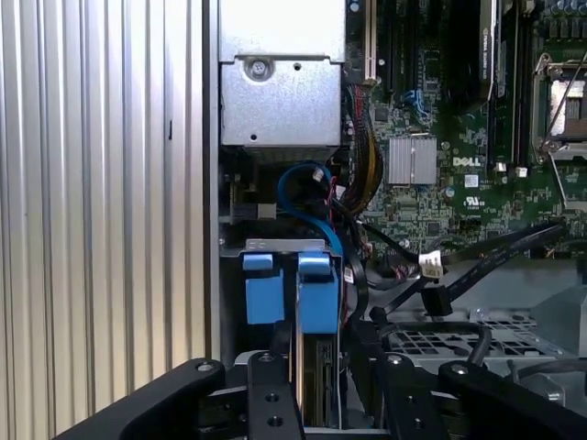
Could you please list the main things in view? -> Circuit board, cables, metal box, blue tabs, ridged metal panel, black gripper
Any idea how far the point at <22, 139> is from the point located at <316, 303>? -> I'd say 336 millimetres.
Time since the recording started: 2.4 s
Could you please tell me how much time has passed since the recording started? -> 2.4 s
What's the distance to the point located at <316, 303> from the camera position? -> I'd say 204 millimetres.
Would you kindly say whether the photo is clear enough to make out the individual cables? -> Yes, the image is clear enough to make out individual cables.
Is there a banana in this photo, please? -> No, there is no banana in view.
